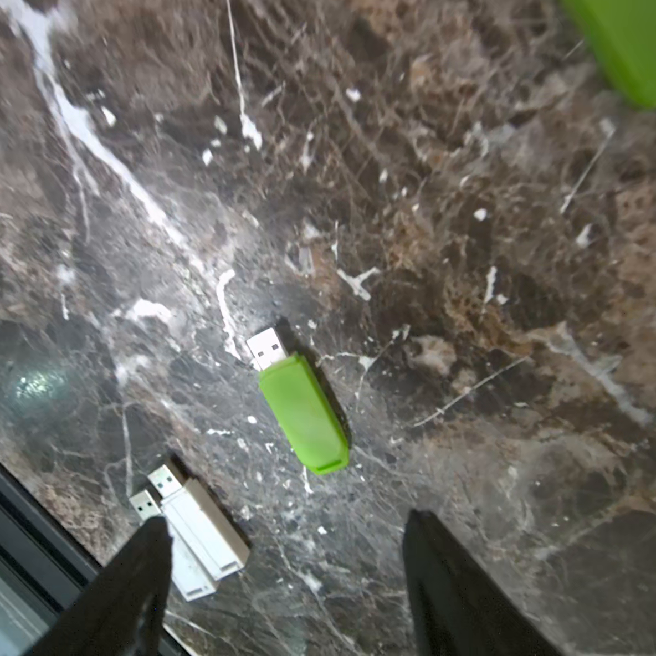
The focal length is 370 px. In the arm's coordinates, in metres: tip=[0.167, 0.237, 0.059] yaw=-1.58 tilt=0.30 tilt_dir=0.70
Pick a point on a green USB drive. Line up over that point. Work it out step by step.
Green USB drive: at (289, 384)
Going straight down, the gripper lands at: (316, 441)
Gap right in the image ≈ -0.009 m
Gap up in the image ≈ 0.021 m
Image right, in the arm's axes = (cos(yaw), sin(yaw)) = (cos(-1.58), sin(-1.58)) = (-0.009, -1.000)
Image up, in the arm's axes = (-sin(yaw), cos(yaw)) = (1.000, -0.009)
Move = gap right · image right + gap up · image up = -0.009 · (-0.009, -1.000) + 0.021 · (1.000, -0.009) = (0.021, 0.009) m
New position = tip + move = (0.167, 0.237) + (0.021, 0.009) = (0.188, 0.246) m
Distance to move = √(0.021² + 0.009²) = 0.023 m
Already lined up (within 0.02 m)? 0.023 ≥ 0.02, so no
